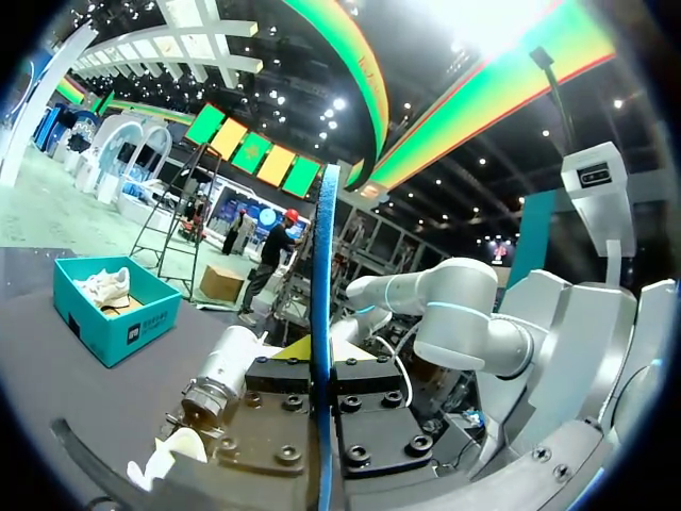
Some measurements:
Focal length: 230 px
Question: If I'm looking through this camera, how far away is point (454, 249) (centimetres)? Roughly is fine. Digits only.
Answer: 639

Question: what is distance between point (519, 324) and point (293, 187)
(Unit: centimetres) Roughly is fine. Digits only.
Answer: 703

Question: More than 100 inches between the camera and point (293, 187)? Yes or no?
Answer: Yes

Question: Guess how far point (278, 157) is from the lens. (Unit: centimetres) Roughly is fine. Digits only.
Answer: 657

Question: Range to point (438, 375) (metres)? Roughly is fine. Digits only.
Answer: 2.90

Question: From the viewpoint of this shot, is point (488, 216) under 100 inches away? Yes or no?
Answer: No

